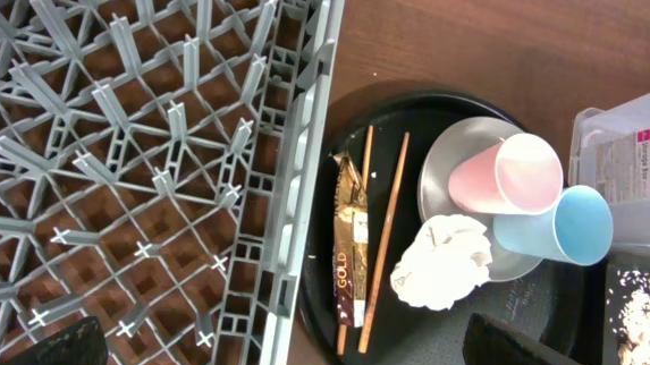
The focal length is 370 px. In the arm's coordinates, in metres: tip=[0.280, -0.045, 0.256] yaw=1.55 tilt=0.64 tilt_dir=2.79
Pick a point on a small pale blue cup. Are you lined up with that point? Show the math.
Small pale blue cup: at (565, 236)
Spot straight below the gripper: (219, 279)
Gap right in the picture: about 0.331 m
Gap up in the picture: about 0.046 m
Picture right, in the arm's axes = (cos(yaw), sin(yaw)) = (cos(1.55), sin(1.55)) = (0.021, 1.000)
Picture up, in the arm's axes = (-sin(yaw), cos(yaw)) = (-1.000, 0.021)
Move = gap right * picture right + gap up * picture up = 0.331 * (0.021, 1.000) + 0.046 * (-1.000, 0.021) = (-0.039, 0.332) m
Target = tip + move = (0.280, -0.045) + (-0.039, 0.332) = (0.241, 0.287) m
Distance to move = sqrt((-0.039)^2 + 0.332^2) = 0.334 m
Lined up (within 0.02 m)? 0.334 >= 0.02, so no
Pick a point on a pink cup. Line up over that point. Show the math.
Pink cup: at (507, 181)
Spot straight below the gripper: (219, 279)
Gap right in the picture: about 0.252 m
Gap up in the picture: about 0.093 m
Picture right, in the arm's axes = (cos(yaw), sin(yaw)) = (cos(1.55), sin(1.55)) = (0.021, 1.000)
Picture up, in the arm's axes = (-sin(yaw), cos(yaw)) = (-1.000, 0.021)
Move = gap right * picture right + gap up * picture up = 0.252 * (0.021, 1.000) + 0.093 * (-1.000, 0.021) = (-0.088, 0.254) m
Target = tip + move = (0.280, -0.045) + (-0.088, 0.254) = (0.192, 0.209) m
Distance to move = sqrt((-0.088)^2 + 0.254^2) = 0.269 m
Lined up to begin with (within 0.02 m)? 0.269 >= 0.02, so no
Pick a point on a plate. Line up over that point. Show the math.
Plate: at (474, 134)
Spot straight below the gripper: (219, 279)
Gap right in the picture: about 0.279 m
Gap up in the picture: about 0.164 m
Picture right, in the arm's axes = (cos(yaw), sin(yaw)) = (cos(1.55), sin(1.55)) = (0.021, 1.000)
Picture up, in the arm's axes = (-sin(yaw), cos(yaw)) = (-1.000, 0.021)
Move = gap right * picture right + gap up * picture up = 0.279 * (0.021, 1.000) + 0.164 * (-1.000, 0.021) = (-0.158, 0.282) m
Target = tip + move = (0.280, -0.045) + (-0.158, 0.282) = (0.122, 0.237) m
Distance to move = sqrt((-0.158)^2 + 0.282^2) = 0.323 m
Lined up to begin with (within 0.02 m)? 0.323 >= 0.02, so no
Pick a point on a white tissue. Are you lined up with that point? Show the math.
White tissue: at (439, 271)
Spot straight below the gripper: (219, 279)
Gap right in the picture: about 0.204 m
Gap up in the picture: about 0.010 m
Picture right, in the arm's axes = (cos(yaw), sin(yaw)) = (cos(1.55), sin(1.55)) = (0.021, 1.000)
Picture up, in the arm's axes = (-sin(yaw), cos(yaw)) = (-1.000, 0.021)
Move = gap right * picture right + gap up * picture up = 0.204 * (0.021, 1.000) + 0.010 * (-1.000, 0.021) = (-0.006, 0.204) m
Target = tip + move = (0.280, -0.045) + (-0.006, 0.204) = (0.274, 0.159) m
Distance to move = sqrt((-0.006)^2 + 0.204^2) = 0.204 m
Lined up (within 0.02 m)? 0.204 >= 0.02, so no
